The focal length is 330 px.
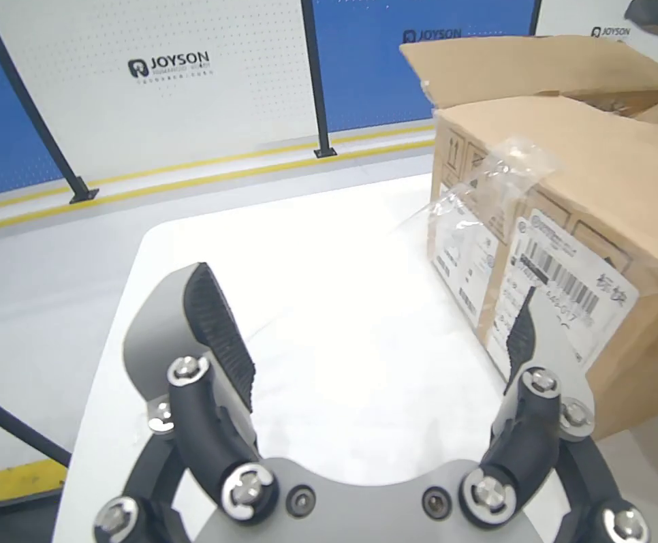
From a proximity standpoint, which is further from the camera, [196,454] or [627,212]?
[627,212]

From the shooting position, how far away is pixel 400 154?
2098mm

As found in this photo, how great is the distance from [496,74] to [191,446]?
1.171ft

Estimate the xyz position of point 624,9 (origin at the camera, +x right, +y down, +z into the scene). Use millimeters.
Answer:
(1978, -1793, 1830)

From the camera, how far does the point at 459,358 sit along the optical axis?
26.6 centimetres

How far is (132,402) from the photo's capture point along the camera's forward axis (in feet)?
0.917

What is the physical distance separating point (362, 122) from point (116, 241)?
159.5cm

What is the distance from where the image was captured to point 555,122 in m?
0.218

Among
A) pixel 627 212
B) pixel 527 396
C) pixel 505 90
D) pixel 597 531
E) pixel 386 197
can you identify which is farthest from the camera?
pixel 386 197

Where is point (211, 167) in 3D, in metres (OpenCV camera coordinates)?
(-0.741, -0.656, 2.127)

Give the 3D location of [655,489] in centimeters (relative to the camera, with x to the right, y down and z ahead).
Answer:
(20.4, 13.9, 16.7)

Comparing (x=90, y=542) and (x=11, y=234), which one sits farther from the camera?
(x=11, y=234)

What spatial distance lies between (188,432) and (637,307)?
0.559 feet

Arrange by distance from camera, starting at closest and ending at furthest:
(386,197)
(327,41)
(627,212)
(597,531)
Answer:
1. (597,531)
2. (627,212)
3. (386,197)
4. (327,41)

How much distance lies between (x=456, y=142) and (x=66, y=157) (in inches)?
93.68

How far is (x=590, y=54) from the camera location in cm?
31.1

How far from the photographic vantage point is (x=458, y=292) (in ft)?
0.971

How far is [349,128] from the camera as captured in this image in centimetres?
217.4

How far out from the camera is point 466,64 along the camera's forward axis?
294 millimetres

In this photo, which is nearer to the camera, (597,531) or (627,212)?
(597,531)

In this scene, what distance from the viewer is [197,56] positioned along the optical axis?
1765 mm

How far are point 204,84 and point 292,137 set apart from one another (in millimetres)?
584

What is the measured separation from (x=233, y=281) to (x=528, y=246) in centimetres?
30.3
